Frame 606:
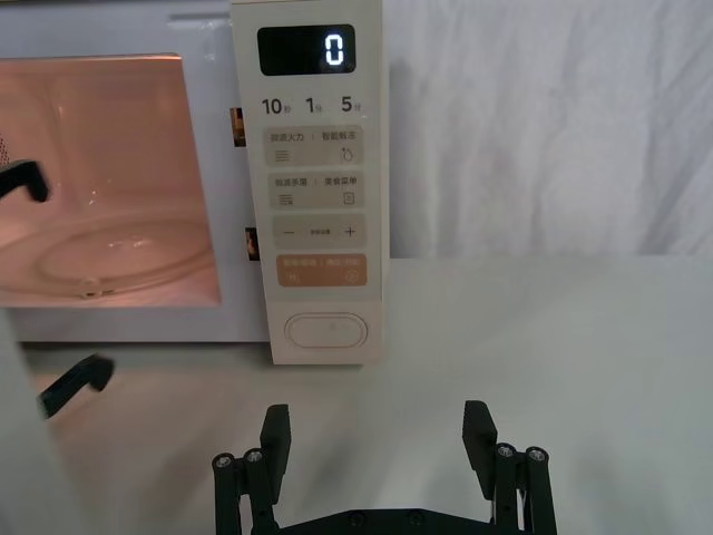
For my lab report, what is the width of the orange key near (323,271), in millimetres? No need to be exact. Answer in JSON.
{"answer_mm": 22}

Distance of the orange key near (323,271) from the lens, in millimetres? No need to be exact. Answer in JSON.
{"answer_mm": 286}

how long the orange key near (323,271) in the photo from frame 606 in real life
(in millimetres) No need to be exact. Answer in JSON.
{"answer_mm": 58}

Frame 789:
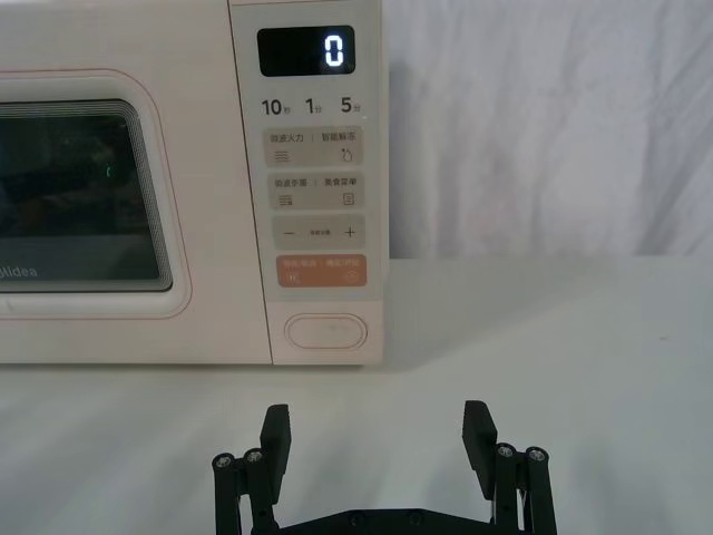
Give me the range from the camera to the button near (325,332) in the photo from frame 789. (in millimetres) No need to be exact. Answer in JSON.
{"answer_mm": 306}

